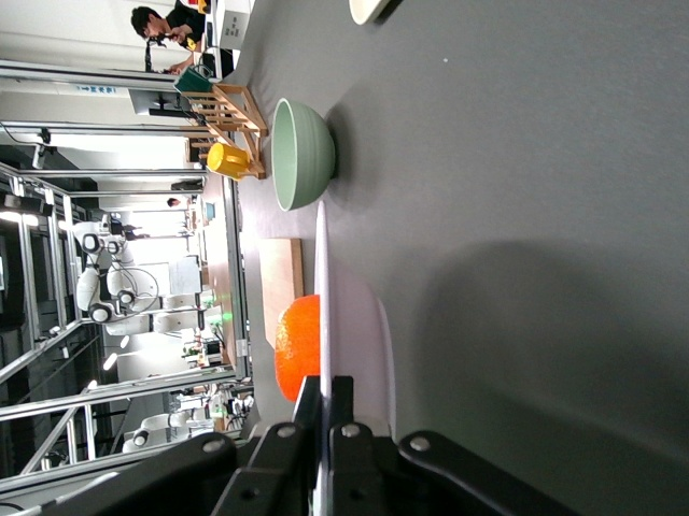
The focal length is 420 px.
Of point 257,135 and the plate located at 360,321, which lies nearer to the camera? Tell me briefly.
The plate located at 360,321, by the look of it.
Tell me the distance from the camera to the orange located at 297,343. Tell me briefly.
Close to 0.208 metres.
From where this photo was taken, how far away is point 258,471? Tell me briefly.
Point 258,471 sits about 0.096 metres away.
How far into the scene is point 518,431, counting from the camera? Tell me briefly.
Maybe 0.239 metres.
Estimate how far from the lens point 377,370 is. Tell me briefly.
I'd say 0.169 metres.
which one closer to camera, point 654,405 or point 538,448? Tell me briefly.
Closer: point 654,405
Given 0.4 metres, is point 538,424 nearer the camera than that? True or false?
true
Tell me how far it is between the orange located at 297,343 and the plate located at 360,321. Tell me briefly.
Straight line: 0.046 metres.
